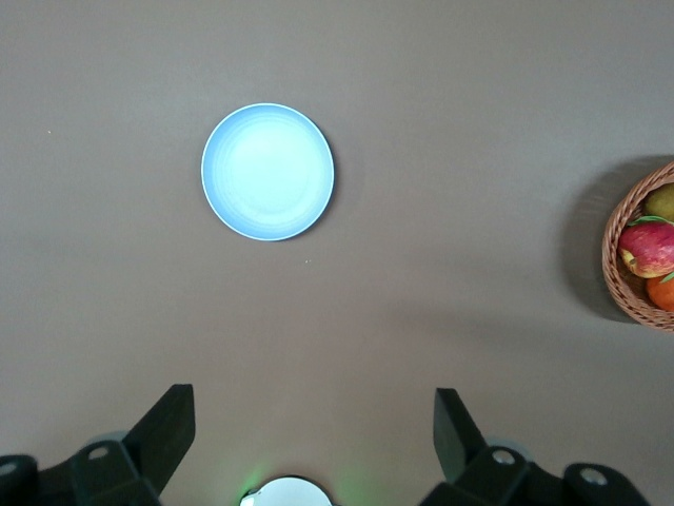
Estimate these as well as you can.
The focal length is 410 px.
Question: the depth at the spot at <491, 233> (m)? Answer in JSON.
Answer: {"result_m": 0.617}

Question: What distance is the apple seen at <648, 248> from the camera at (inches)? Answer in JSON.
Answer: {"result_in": 20.1}

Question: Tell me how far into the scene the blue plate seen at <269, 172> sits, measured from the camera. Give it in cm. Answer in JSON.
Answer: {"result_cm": 62.0}

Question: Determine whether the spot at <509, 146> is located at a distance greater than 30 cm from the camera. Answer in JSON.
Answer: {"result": true}

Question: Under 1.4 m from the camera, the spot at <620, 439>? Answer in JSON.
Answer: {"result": true}

